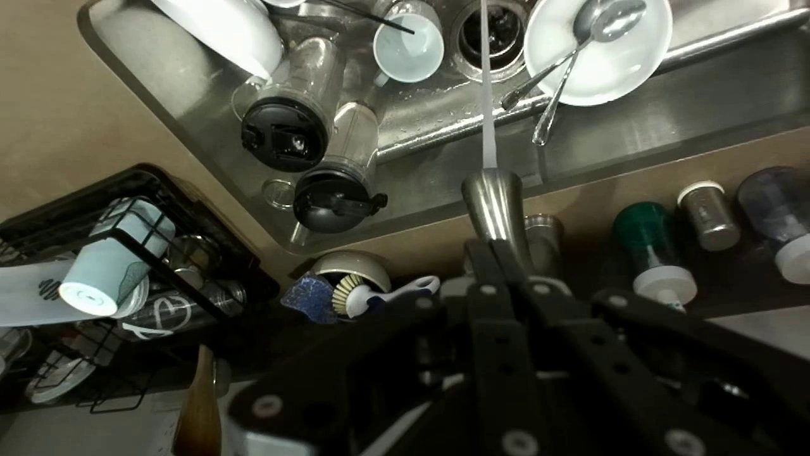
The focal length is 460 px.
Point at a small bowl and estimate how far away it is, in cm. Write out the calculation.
Position in the image: (344, 261)
Edges: (319, 258), (388, 276)
Apparent size = √((388 - 319)² + (276 - 258)²) = 71 px
Real size ≈ 10.5 cm
Distance = focal length · real size / apparent size = 460 · 10.5 / 71 = 68.0 cm
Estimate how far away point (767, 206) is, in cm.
48.1
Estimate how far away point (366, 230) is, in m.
0.674
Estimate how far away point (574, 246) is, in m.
0.618
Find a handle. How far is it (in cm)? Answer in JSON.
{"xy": [547, 119], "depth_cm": 62.1}
